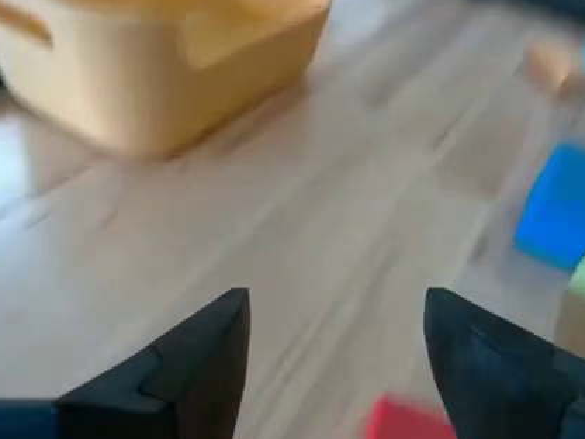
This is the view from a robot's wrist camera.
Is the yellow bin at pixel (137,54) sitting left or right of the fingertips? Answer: Left.
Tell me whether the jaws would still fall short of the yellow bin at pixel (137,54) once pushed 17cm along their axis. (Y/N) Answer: N.
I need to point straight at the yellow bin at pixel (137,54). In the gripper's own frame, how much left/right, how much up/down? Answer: 7.6cm left, then 6.0cm up.
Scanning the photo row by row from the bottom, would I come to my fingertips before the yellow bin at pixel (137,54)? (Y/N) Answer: Y.
